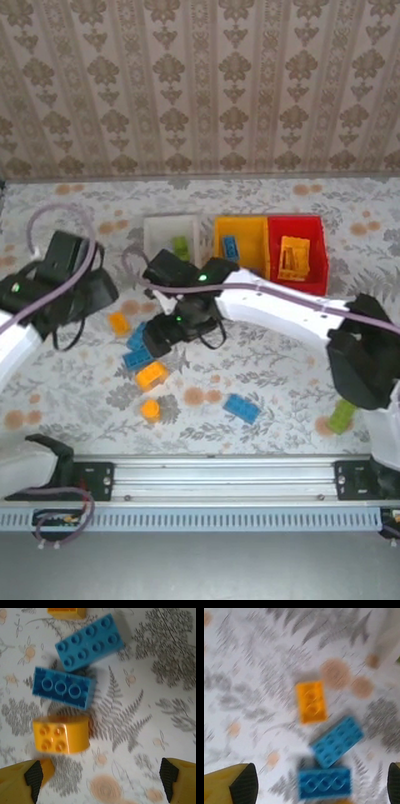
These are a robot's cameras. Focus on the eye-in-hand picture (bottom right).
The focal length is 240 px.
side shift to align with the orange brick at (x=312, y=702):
Left: 0.9 centimeters
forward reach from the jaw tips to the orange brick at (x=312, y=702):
17.0 centimeters
